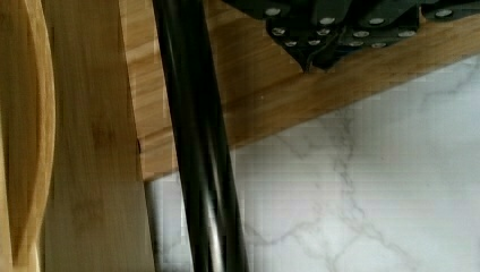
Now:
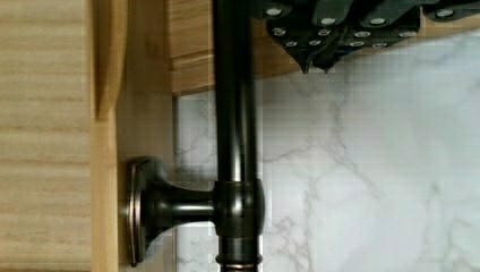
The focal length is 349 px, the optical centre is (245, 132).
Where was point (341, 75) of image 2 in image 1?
[341, 124]
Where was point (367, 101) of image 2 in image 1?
[377, 151]
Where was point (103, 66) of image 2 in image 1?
[22, 182]
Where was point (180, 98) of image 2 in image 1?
[155, 181]
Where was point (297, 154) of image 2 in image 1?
[305, 229]
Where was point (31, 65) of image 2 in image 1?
out of view
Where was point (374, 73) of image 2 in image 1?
[379, 116]
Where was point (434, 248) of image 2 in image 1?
out of view
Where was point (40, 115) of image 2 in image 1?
out of view
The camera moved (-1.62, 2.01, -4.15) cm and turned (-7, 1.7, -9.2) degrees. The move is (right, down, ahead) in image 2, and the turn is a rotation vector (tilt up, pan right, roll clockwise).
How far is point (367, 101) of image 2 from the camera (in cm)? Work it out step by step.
Match in image 1: (377, 151)
Lens distortion: small
Without the rotation = (377, 151) rotated by (7, -1.7, 9.2) degrees = (364, 128)
Disparity in y = 128 - 101 = 27 px
Pixels from centre = 128 - 132 = -4 px
Depth = (focal length * move down - pixels from centre * move ahead) / disparity = (349 * 2.01 - (-4) * (-4.15)) / 27 = (701.49 - 16.6) / 27 = 684.89 / 27 = 25.4 cm
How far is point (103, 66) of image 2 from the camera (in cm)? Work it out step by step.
Match in image 1: (22, 182)
Lens distortion: small
Without the rotation = (22, 182) rotated by (7, -1.7, 9.2) degrees = (6, 102)
Disparity in x = 6 - 103 = -97 px
Pixels from centre = 6 - 245 = -239 px
Depth = (focal length * move right - pixels from centre * move ahead) / disparity = (349 * (-1.62) - (-239) * (-4.15)) / (-97) = (-565.38 - 991.85) / (-97) = -1557.23 / (-97) = 16.1 cm
